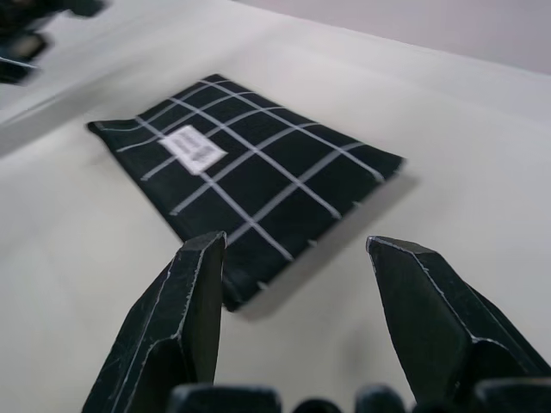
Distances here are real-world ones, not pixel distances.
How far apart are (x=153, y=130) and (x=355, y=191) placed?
0.16m

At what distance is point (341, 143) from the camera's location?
0.21 meters

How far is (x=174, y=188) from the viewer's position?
0.677ft

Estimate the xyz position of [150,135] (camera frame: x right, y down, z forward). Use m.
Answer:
(-0.089, -0.052, 0.251)

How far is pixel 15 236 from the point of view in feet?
0.79

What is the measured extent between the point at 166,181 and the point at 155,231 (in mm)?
36

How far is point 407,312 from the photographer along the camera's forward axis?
0.08 metres

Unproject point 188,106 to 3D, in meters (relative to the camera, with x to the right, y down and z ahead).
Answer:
(-0.065, -0.079, 0.269)

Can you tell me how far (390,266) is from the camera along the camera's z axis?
87mm

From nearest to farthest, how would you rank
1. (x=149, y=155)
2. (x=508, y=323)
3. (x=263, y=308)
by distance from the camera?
(x=508, y=323) → (x=263, y=308) → (x=149, y=155)

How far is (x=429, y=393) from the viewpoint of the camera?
7.0 cm

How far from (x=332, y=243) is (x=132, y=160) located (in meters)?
0.15

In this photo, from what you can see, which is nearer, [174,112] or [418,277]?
[418,277]

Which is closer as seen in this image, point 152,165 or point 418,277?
point 418,277

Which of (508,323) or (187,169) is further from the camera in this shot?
(187,169)

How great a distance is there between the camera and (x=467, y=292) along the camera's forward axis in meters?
0.07

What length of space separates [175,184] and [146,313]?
0.15 metres

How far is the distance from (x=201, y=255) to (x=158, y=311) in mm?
16

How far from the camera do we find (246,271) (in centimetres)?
15.8

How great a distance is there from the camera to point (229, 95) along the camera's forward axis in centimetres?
27.1

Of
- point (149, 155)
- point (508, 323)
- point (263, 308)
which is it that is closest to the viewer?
point (508, 323)

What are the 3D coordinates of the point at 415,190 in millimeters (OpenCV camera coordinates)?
(85, -9, 201)

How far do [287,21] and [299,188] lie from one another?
0.28m
